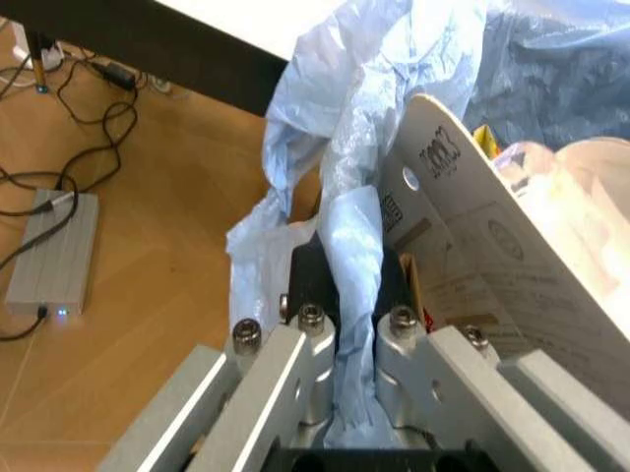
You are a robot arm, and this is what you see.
Can you tell how much farther the camera is from the spot at pixel column 51, row 182 than from the spot at pixel column 28, row 422? Tell me briefly.
Just about 235 mm.
Camera-to-spot at pixel column 190, row 145 range? Tell me briefly.
About 1136 mm.
What's the distance to the spot at pixel column 168, row 144 from the camera position? Tell me briefly.
1098 mm, roughly.
For this image, is the spot at pixel column 192, row 195 less than 1900 mm away from the camera? Reply YES or NO.
YES
Let me know the depth of the spot at pixel column 17, row 69. Tell me briefly.
Depth: 988 mm.
How far does the spot at pixel column 255, row 163 lie from the point of view of this shot? Tell me briefly.
It's roughly 1214 mm from the lens.
